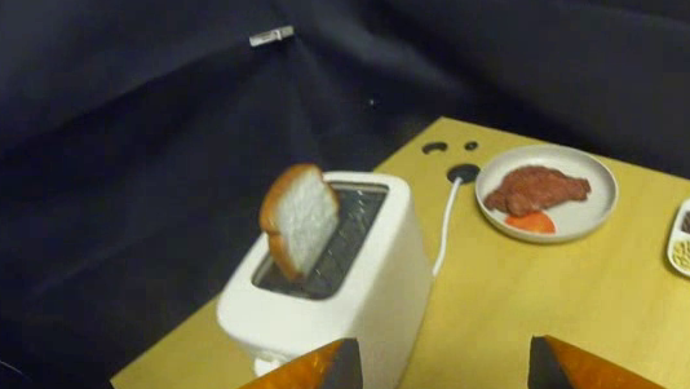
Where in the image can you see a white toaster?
(345, 288)

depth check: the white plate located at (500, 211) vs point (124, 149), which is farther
point (124, 149)

